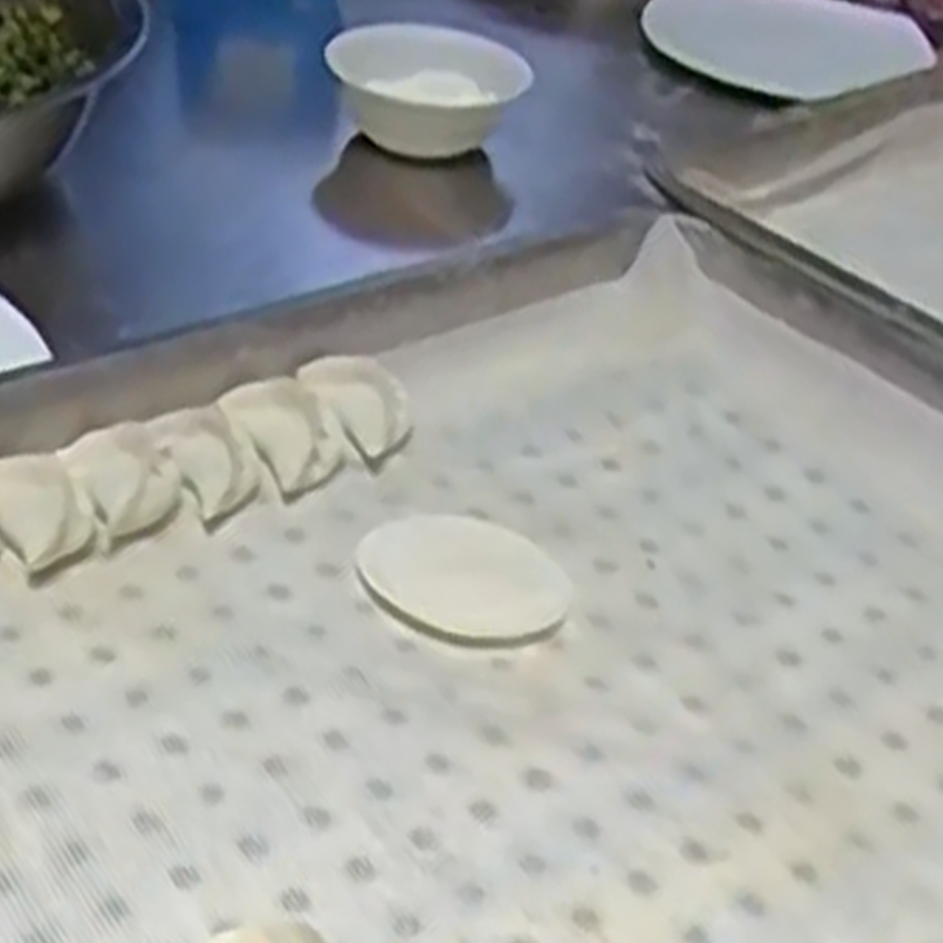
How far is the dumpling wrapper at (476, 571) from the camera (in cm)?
61.7
